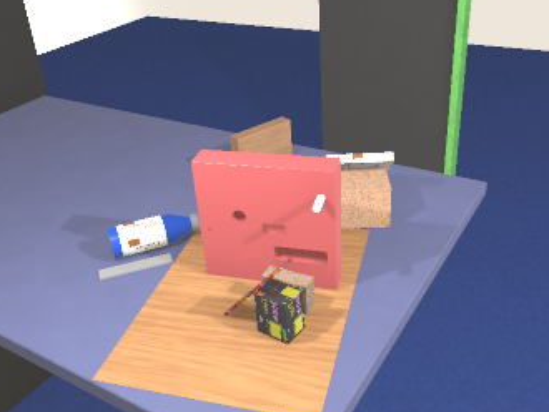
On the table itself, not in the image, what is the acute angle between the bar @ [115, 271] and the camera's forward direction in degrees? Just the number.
73
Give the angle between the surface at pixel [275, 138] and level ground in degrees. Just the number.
90
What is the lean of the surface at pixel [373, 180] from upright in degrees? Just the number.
89
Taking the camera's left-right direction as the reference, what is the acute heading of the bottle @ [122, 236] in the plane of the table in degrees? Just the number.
22
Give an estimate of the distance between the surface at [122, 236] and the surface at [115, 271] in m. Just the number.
0.06
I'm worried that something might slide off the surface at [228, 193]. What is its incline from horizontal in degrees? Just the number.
90
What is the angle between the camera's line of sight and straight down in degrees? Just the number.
59
